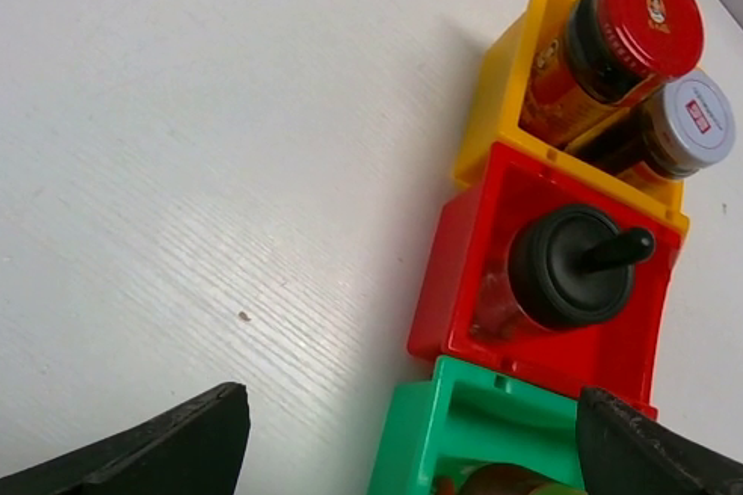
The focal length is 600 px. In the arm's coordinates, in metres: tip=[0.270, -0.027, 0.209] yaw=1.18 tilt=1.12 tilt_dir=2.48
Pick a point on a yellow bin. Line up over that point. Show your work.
Yellow bin: pixel (505, 74)
Spot straight below the gripper: (251, 413)
Error right in the picture ≈ 0.116 m
Error up in the picture ≈ 0.191 m
Picture right, in the arm's axes = (cos(yaw), sin(yaw)) = (cos(1.18), sin(1.18)) = (0.381, 0.925)
Picture up, in the arm's axes = (-sin(yaw), cos(yaw)) = (-0.925, 0.381)
Move = error right × picture right + error up × picture up = 0.116 × (0.381, 0.925) + 0.191 × (-0.925, 0.381) = (-0.132, 0.180) m
Goal = tip + move = (0.270, -0.027) + (-0.132, 0.180) = (0.138, 0.153) m
Length of the move = √((-0.132)² + 0.180²) = 0.223 m
Lined up to begin with (within 0.02 m)? 0.223 ≥ 0.02, so no
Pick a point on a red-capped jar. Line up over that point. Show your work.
Red-capped jar: pixel (632, 36)
Spot straight below the gripper: (251, 413)
Error right in the picture ≈ 0.139 m
Error up in the picture ≈ 0.177 m
Picture right, in the arm's axes = (cos(yaw), sin(yaw)) = (cos(1.18), sin(1.18)) = (0.381, 0.925)
Picture up, in the arm's axes = (-sin(yaw), cos(yaw)) = (-0.925, 0.381)
Move = error right × picture right + error up × picture up = 0.139 × (0.381, 0.925) + 0.177 × (-0.925, 0.381) = (-0.111, 0.196) m
Goal = tip + move = (0.270, -0.027) + (-0.111, 0.196) = (0.159, 0.169) m
Length of the move = √((-0.111)² + 0.196²) = 0.225 m
Lined up to begin with (within 0.02 m)? 0.225 ≥ 0.02, so no
